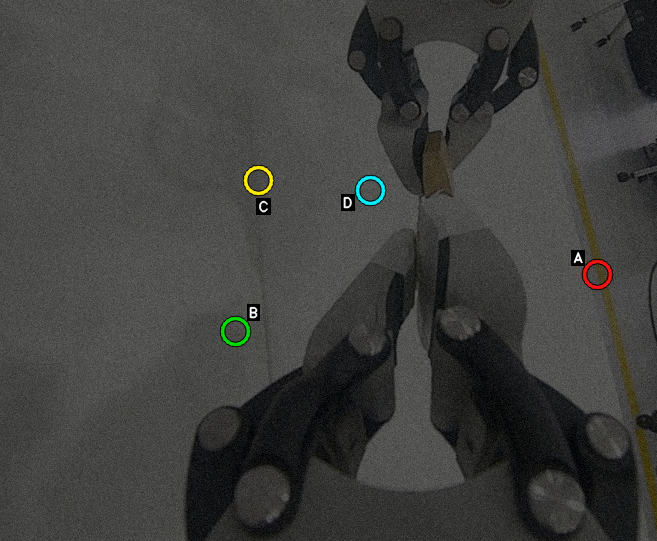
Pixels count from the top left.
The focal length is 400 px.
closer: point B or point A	point B
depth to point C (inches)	11.5
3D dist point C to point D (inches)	3.8
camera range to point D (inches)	13.3
